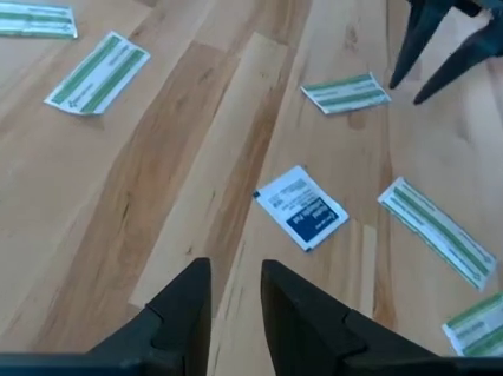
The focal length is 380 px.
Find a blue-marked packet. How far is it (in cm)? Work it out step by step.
Pixel: (308, 215)
Edges: (275, 180), (330, 235)
Span in pixels = √((330 - 275)² + (235 - 180)²) = 78 px
Actual span ≈ 5.1 cm
Depth = focal length × actual span / span in pixels = 380 × 5.1 / 78 = 24.8 cm
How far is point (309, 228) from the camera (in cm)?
24.4
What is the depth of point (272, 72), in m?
0.323
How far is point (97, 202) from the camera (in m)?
0.214
